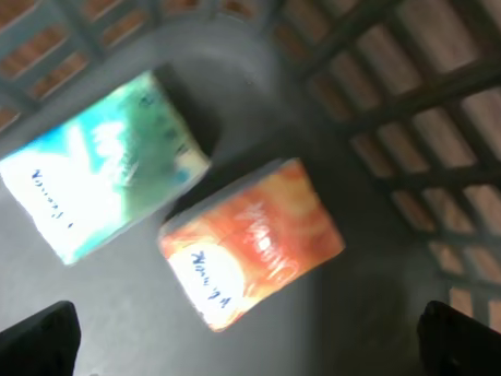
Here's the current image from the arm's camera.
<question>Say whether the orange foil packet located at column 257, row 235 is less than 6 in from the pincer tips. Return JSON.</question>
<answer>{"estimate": true}</answer>
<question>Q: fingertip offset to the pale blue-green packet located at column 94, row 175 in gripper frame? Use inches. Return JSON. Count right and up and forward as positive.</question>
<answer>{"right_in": -2.4, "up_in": 0.6, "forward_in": 2.5}</answer>
